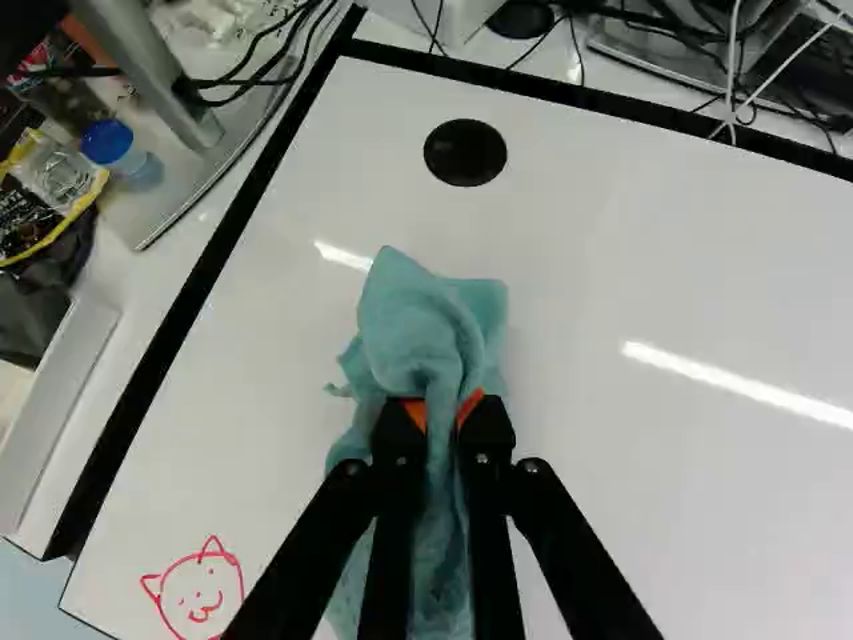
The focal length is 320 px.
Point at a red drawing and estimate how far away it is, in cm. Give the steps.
Location: (196, 594)
Edge pixels: (162, 618), (241, 572)
Span in the image = √((241 - 162)² + (618 - 572)²) = 91 px
True span ≈ 6.8 cm
Distance = focal length × true span / span in the image = 320 × 6.8 / 91 = 23.9 cm
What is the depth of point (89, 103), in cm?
40.2
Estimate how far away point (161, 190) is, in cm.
38.6
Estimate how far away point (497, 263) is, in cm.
30.6
